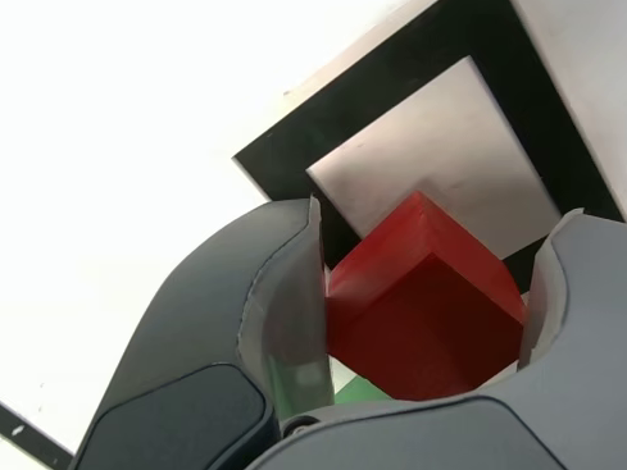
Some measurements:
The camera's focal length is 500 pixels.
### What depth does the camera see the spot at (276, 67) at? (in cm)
Maybe 15.7 cm.

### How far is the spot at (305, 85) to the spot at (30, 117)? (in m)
I'd say 0.093 m.

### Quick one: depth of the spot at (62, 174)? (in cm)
Around 17.8 cm.

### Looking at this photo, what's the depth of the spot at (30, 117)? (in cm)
About 16.9 cm.

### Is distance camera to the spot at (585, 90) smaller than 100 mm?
no

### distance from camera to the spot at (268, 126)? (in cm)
It's 16.5 cm away.

